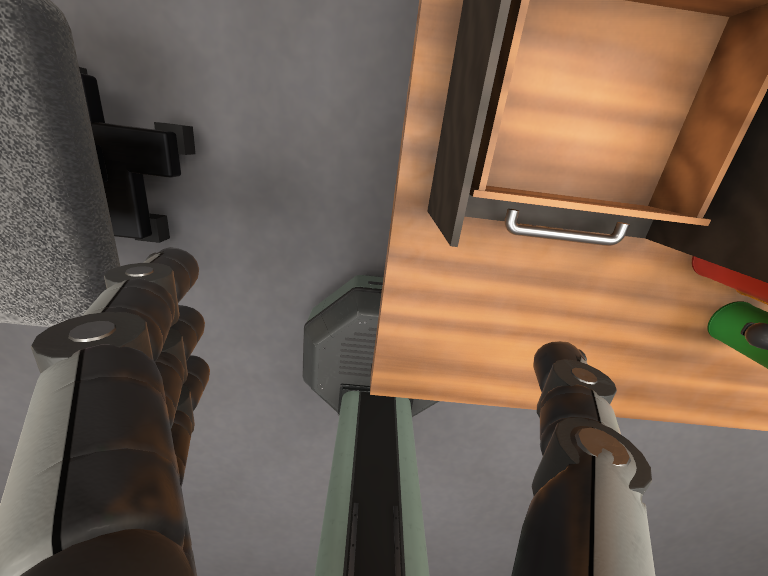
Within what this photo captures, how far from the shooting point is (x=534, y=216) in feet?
1.318

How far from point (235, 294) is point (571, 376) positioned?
51.54 inches

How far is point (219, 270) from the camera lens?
122.1 centimetres

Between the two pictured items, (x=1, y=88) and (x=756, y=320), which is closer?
(x=756, y=320)

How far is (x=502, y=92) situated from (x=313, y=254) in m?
0.988

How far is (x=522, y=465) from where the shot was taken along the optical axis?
5.372 feet

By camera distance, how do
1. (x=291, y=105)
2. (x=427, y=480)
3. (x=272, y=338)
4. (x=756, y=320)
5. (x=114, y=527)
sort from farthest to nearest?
1. (x=427, y=480)
2. (x=272, y=338)
3. (x=291, y=105)
4. (x=756, y=320)
5. (x=114, y=527)

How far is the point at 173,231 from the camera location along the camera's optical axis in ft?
3.814

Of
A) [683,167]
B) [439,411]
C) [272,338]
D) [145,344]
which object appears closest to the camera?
[145,344]

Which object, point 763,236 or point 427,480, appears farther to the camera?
point 427,480

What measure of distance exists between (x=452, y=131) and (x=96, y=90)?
113.8 centimetres

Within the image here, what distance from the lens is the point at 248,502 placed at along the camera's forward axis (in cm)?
173.9

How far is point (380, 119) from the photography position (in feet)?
3.364

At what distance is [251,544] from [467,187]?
238.2 centimetres

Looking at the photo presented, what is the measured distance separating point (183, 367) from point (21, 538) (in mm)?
80

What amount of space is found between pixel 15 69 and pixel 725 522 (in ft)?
10.520

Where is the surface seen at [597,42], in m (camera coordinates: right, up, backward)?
(0.203, 0.233, -0.316)

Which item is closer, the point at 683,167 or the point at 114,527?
the point at 114,527

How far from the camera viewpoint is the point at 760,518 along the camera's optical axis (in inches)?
71.28

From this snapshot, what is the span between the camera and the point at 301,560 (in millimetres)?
1947

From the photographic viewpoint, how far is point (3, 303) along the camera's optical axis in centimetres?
66.2

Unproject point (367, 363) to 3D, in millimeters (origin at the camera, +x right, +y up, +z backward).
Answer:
(-54, -245, -1079)

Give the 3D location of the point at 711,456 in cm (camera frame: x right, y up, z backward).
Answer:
(159.5, -82.1, -161.8)
